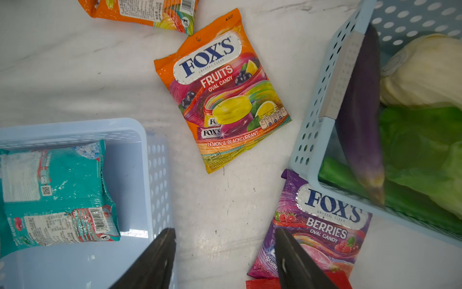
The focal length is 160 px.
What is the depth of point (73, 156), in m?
0.202
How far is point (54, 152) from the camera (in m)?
0.205
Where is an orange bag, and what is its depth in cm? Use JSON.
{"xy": [167, 14], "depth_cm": 21.2}
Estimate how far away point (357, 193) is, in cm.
19.4
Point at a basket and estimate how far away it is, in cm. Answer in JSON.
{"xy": [89, 265], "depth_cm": 23.4}
